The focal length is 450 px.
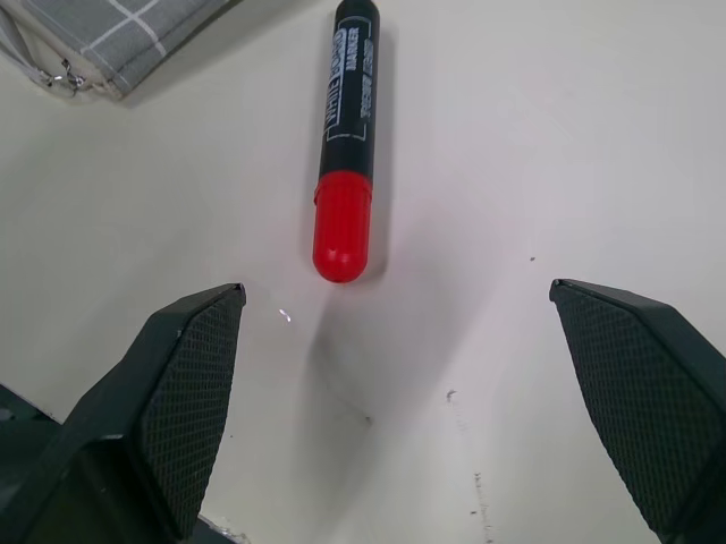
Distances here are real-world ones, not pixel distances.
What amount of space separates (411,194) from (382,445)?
0.085 metres

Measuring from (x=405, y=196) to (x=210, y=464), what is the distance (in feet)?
0.359

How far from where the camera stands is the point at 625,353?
0.075m

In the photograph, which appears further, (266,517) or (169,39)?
(169,39)

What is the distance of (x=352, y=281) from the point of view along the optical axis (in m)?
0.142

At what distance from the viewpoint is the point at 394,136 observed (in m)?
0.170

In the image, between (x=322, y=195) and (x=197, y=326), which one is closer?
(x=197, y=326)

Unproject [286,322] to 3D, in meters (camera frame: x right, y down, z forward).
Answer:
(-0.021, 0.015, 0.133)

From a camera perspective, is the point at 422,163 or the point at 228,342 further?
the point at 422,163

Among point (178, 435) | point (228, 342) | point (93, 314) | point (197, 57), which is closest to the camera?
point (178, 435)

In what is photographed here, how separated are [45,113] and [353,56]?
112mm

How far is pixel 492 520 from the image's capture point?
11.4 centimetres

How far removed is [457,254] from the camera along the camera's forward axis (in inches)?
5.89

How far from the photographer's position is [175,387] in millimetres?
66

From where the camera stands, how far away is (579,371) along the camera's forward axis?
9.1 cm

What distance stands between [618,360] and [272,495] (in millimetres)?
86

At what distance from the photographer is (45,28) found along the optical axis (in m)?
0.155

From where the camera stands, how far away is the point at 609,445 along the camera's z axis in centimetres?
7.9

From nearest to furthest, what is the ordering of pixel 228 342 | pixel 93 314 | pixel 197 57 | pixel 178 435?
pixel 178 435 < pixel 228 342 < pixel 93 314 < pixel 197 57

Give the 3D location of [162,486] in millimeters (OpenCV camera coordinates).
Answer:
(-27, 29, 60)

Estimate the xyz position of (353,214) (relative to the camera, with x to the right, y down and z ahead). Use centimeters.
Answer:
(-0.1, -1.8, 13.8)

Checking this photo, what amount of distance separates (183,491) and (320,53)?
0.173 metres

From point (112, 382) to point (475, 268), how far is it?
114mm
